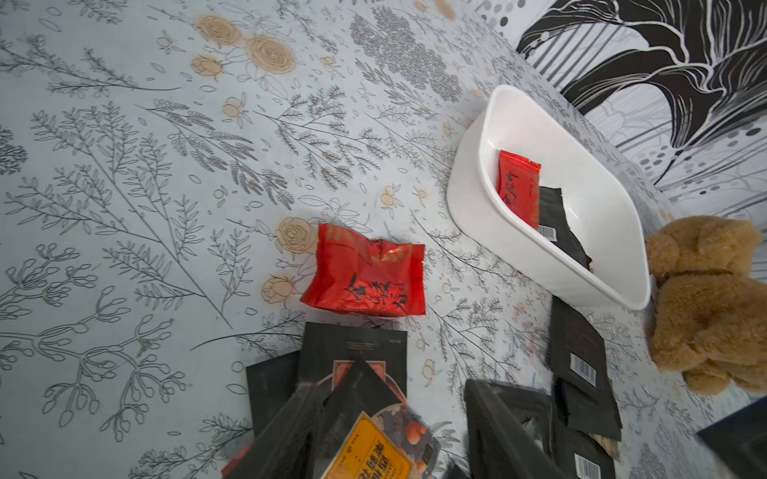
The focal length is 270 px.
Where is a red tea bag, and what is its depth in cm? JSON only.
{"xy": [368, 278], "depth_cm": 18.8}
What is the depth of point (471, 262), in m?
0.275
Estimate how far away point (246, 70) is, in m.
0.227
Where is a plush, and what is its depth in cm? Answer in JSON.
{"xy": [704, 325], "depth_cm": 34.9}
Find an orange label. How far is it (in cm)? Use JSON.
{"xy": [368, 458], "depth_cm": 16.0}
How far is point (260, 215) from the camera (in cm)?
19.6
